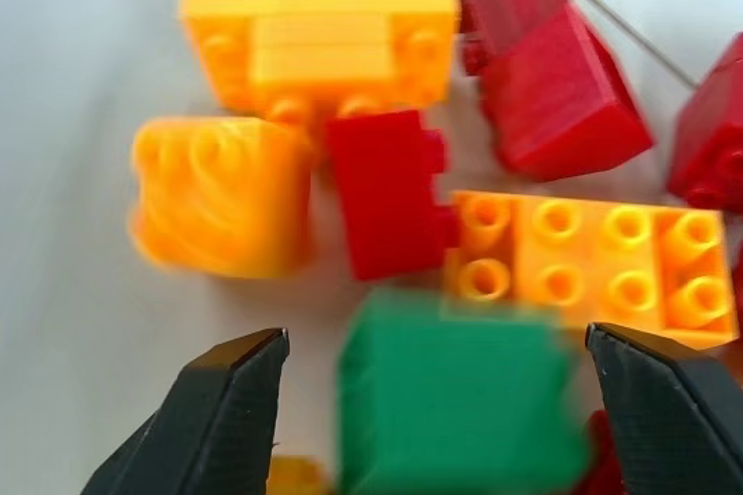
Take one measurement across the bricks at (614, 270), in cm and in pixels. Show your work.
Actual span ≈ 5.8 cm
Edges: (448, 255), (729, 281)
Span in pixels = √((729 − 448)² + (281 − 255)²) = 282 px
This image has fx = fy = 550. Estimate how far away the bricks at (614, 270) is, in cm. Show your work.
Distance from the camera = focal length × actual span ÷ span in pixels = 550 × 5.8 ÷ 282 = 11.3 cm
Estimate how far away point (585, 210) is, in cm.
11.3
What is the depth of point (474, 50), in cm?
13.3
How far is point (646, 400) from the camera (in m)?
0.08
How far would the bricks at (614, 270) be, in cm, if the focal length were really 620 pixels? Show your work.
Distance from the camera = focal length × actual span ÷ span in pixels = 620 × 5.8 ÷ 282 = 12.8 cm
